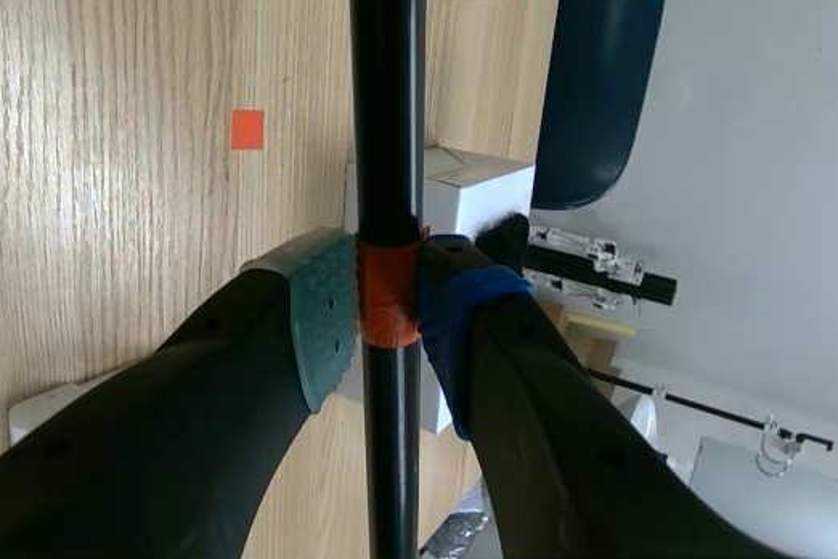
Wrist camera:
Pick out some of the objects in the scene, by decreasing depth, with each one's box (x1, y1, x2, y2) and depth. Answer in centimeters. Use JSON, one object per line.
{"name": "white plastic object", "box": [618, 395, 658, 447], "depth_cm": 210.0}
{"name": "black metal bar", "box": [523, 244, 677, 305], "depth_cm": 181.8}
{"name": "white box", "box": [337, 148, 535, 434], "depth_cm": 33.9}
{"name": "white plastic object", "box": [8, 373, 116, 445], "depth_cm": 22.1}

